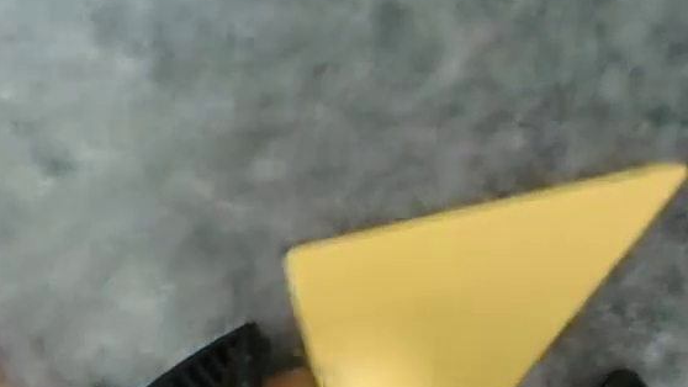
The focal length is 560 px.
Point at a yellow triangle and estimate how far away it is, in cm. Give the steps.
Location: (454, 319)
Opposite edges: (368, 229), (532, 364)
Span in the image = √((532 − 368)² + (364 − 229)²) = 212 px
Actual span ≈ 4.2 cm
Distance from the camera = focal length × actual span ÷ span in the image = 560 × 4.2 ÷ 212 = 11.1 cm
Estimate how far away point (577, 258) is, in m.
0.103
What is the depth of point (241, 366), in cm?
11.5
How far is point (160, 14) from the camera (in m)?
0.102
